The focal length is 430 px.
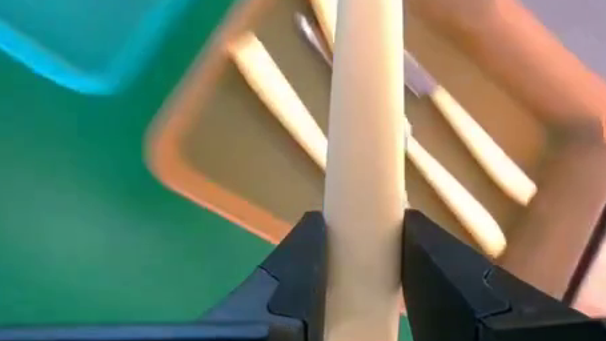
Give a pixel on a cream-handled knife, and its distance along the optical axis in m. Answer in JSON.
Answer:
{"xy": [364, 124], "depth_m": 0.100}

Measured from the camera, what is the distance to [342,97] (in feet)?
0.337

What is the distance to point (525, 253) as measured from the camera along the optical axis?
0.298m

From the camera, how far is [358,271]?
0.094 metres

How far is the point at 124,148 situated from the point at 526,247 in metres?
0.273

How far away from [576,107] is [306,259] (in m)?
0.294

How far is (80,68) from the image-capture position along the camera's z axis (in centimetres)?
23.5

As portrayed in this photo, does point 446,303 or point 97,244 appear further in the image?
point 97,244

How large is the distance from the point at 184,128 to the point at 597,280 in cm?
35.2

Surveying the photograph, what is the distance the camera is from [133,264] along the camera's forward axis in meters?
0.253

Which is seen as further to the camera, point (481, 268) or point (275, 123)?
point (275, 123)

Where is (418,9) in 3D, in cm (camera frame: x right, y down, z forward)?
(7.7, -10.6, 28.0)

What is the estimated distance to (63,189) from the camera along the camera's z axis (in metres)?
0.242

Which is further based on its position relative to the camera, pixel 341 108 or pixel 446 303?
pixel 341 108

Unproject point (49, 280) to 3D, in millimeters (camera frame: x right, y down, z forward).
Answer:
(-136, 59, 243)

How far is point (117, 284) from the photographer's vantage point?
0.252 m

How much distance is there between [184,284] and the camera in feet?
0.860
